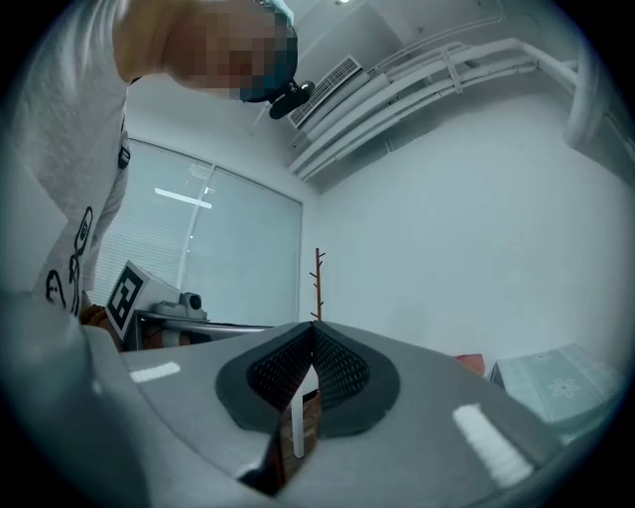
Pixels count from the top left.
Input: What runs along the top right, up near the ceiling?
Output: Those are white pipes or ducts.
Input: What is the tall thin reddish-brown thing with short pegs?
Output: a coat stand
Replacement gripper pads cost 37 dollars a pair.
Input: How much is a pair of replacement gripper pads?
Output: A pair costs 37 dollars.
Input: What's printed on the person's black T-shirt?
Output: The shirt is light grey, with dark markings
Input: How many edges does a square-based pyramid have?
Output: A square-based pyramid has eight edges.
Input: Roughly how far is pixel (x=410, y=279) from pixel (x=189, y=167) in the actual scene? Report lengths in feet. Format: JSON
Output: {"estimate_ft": 7.6}
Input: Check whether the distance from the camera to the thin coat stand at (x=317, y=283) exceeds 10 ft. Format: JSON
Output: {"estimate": false}
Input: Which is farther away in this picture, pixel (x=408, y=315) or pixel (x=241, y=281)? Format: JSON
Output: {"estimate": "pixel (x=241, y=281)"}
